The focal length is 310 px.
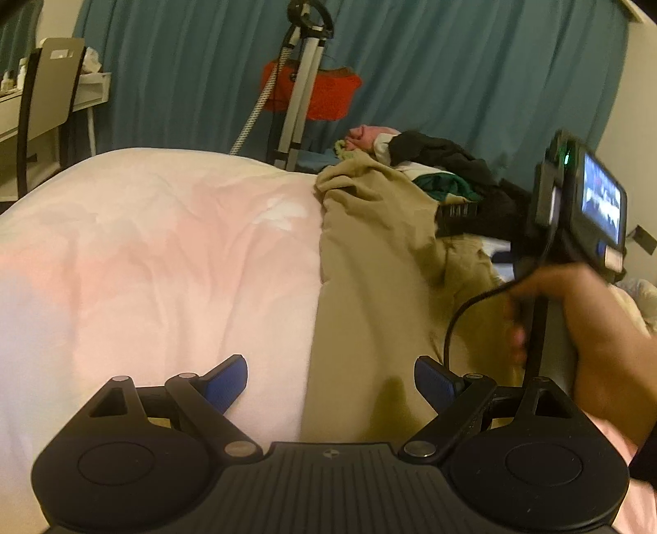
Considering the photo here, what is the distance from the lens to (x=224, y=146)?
4.433 feet

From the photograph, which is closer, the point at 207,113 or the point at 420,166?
the point at 420,166

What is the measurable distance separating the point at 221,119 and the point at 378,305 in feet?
4.69

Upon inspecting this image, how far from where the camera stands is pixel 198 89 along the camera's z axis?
1156 millimetres

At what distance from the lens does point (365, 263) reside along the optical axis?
0.851 ft

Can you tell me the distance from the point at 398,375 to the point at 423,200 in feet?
0.86

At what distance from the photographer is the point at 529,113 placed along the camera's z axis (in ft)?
3.81

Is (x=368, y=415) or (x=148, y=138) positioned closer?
(x=368, y=415)

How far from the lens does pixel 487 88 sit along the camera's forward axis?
44.62 inches

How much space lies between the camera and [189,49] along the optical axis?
1.01 metres

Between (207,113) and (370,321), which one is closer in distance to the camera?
(370,321)

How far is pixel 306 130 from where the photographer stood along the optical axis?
1.28 meters

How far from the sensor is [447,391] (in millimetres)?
100

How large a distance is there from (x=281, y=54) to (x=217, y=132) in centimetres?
66.9

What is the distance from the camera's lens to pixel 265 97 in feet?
2.77

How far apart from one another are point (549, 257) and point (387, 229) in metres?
0.16

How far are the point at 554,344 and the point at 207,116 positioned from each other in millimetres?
1571

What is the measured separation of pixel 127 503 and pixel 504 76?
178.4 cm

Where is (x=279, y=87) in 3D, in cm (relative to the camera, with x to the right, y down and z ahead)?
(-14.4, -64.9, 84.2)

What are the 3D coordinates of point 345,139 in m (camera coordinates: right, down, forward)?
(0.098, -0.629, 1.204)

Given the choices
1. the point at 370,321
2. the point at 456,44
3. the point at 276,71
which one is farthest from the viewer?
the point at 456,44

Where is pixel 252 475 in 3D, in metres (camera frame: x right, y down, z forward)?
(-0.014, 0.038, 0.051)

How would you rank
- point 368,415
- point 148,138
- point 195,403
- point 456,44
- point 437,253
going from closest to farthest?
point 195,403, point 368,415, point 437,253, point 456,44, point 148,138
